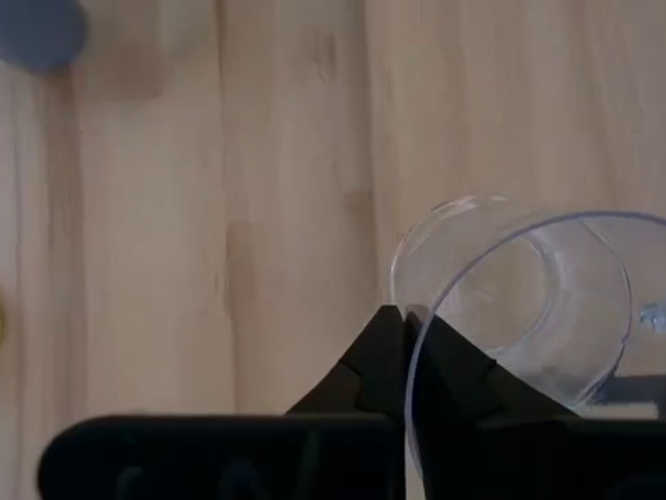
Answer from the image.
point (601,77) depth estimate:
212 mm
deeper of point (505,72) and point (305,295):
Point (305,295)
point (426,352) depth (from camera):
79 mm
